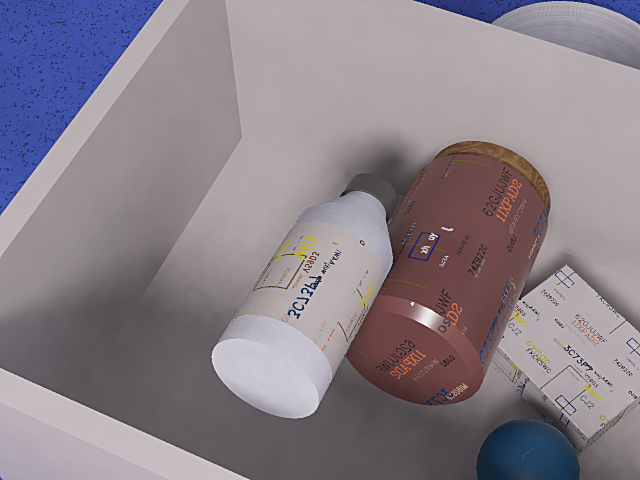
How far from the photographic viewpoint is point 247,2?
0.591 meters

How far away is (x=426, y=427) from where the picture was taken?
0.589 metres

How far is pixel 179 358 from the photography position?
616 millimetres

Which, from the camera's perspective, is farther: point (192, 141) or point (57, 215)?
point (192, 141)

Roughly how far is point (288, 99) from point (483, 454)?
265 mm

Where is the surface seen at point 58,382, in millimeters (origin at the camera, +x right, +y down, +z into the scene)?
(-153, 83, 568)

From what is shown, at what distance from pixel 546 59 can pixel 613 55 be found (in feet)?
0.763

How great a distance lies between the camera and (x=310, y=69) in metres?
0.616

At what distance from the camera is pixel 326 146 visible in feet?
2.214

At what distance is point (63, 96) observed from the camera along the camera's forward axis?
2.422 feet

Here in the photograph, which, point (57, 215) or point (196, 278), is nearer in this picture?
point (57, 215)

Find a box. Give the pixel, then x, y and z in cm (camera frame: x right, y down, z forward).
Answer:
(571, 358), at (15.0, 7.1, 58.2)

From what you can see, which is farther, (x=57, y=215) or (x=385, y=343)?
(x=385, y=343)

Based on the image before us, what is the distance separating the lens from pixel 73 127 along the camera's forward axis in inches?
19.81

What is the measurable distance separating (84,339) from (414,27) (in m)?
0.265

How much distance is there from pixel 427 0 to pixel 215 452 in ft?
1.346

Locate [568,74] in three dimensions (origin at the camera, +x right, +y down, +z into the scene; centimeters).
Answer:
(13.4, -8.9, 52.6)

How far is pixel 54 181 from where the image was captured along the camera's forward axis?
0.485 meters
